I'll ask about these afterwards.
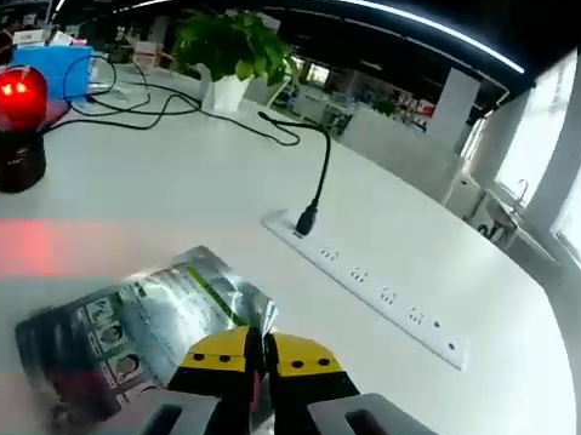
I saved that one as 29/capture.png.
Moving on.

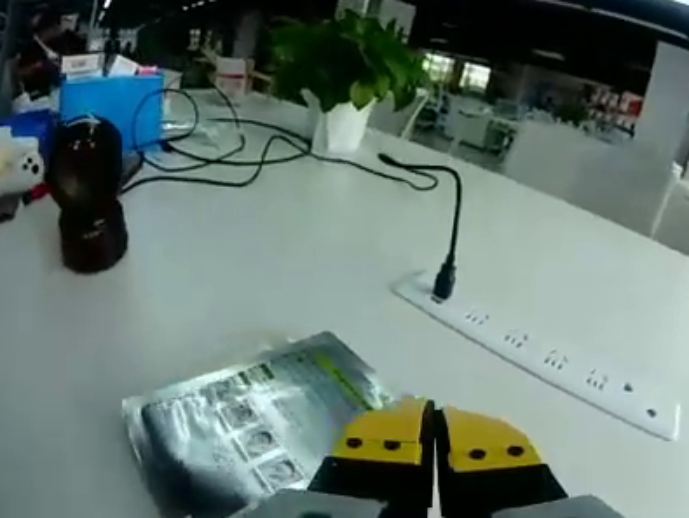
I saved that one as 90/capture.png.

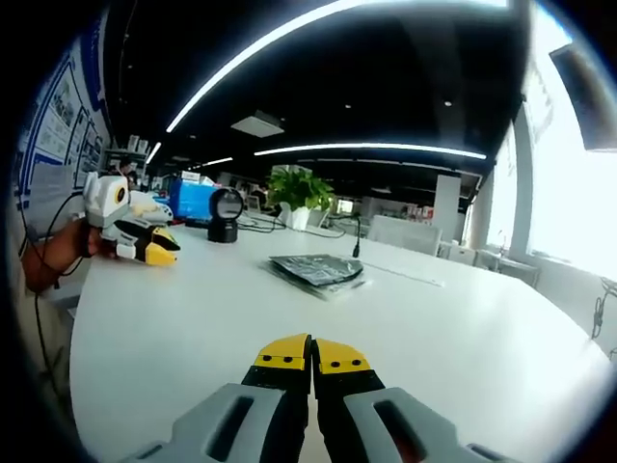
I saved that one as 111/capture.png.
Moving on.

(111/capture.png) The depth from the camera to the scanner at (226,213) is 0.46 meters.
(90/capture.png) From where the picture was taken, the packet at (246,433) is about 0.18 meters away.
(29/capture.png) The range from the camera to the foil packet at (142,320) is 0.11 meters.
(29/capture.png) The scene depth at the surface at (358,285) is 0.26 meters.
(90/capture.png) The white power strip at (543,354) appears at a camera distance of 0.28 meters.
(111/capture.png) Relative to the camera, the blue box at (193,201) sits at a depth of 0.69 meters.
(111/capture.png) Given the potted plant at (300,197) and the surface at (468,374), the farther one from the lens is the potted plant at (300,197).
